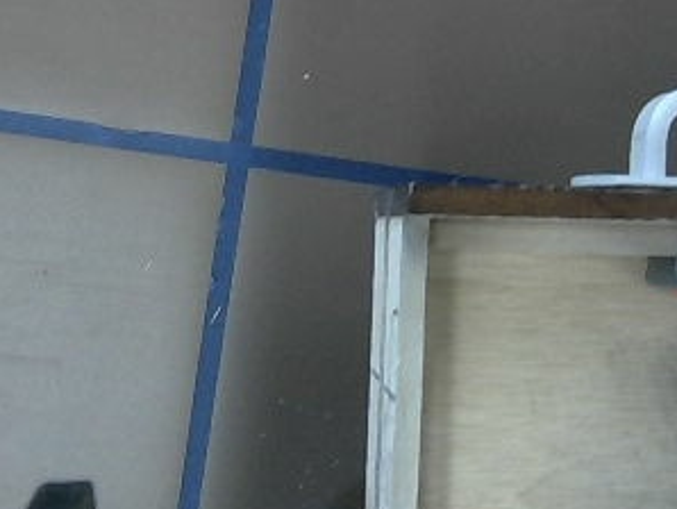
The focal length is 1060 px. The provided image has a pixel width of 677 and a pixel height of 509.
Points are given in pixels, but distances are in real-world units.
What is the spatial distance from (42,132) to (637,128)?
0.845ft

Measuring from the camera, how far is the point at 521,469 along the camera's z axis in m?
0.38

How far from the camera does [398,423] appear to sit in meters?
0.33

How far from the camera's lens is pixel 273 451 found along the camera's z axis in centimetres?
49.6

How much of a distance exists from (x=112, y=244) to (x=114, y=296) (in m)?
0.02

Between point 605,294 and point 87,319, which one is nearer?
point 605,294

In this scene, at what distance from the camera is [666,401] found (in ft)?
1.26

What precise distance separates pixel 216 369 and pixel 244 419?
1.06 inches

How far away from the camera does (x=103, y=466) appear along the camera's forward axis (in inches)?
19.35

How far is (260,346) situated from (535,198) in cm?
21.2

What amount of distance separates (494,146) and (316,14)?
9.9 cm

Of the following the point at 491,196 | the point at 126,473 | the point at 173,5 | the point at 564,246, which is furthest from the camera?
the point at 126,473

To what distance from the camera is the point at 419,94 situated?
18.69 inches

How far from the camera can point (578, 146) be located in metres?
0.48

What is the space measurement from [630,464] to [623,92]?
0.591 feet

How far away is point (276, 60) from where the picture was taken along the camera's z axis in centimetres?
46.8

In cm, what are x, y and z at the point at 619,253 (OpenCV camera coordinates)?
(9.7, 0.0, 36.9)

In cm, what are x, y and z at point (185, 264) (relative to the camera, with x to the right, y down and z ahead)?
(-6.9, 0.5, 47.9)

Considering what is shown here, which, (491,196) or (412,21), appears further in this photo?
(412,21)

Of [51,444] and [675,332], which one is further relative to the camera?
[51,444]

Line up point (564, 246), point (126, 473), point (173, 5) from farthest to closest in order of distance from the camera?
point (126, 473) → point (173, 5) → point (564, 246)

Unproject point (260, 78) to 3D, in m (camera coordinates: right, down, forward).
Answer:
(-0.035, -0.078, 0.468)

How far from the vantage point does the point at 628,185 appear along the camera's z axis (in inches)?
12.85
